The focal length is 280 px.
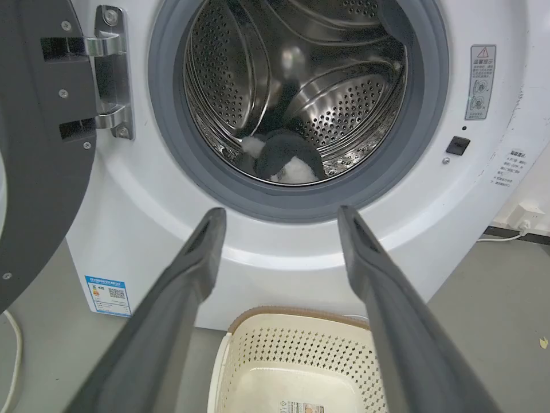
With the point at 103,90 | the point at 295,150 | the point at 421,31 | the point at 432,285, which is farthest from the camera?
the point at 295,150

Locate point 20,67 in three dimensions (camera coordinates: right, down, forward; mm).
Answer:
(-203, -111, 217)

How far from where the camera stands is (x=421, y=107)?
30.7cm

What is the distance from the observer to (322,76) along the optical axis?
2.129 ft

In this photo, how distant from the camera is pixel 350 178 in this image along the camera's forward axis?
1.370ft

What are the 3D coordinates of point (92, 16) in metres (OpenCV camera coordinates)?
(-0.182, -0.189, 0.271)

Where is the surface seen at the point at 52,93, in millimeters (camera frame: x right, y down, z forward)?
(-198, -100, 246)

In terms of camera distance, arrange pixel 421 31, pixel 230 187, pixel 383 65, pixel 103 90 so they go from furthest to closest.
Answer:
1. pixel 383 65
2. pixel 230 187
3. pixel 103 90
4. pixel 421 31

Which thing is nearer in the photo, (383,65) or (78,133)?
(78,133)

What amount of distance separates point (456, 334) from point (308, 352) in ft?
1.38

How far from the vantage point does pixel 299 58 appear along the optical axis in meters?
0.63

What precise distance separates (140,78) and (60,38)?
0.08m

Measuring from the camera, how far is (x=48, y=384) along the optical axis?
46.3 centimetres

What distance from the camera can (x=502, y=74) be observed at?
0.28 m

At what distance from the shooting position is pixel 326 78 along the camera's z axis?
0.65m

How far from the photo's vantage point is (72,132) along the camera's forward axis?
28.4 cm

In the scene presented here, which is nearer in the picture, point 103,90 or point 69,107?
point 69,107

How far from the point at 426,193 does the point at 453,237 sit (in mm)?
82

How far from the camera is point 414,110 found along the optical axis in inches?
12.73

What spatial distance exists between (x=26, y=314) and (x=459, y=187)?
78.1 centimetres

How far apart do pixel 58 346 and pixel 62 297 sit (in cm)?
10.6

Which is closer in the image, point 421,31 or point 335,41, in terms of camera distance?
point 421,31
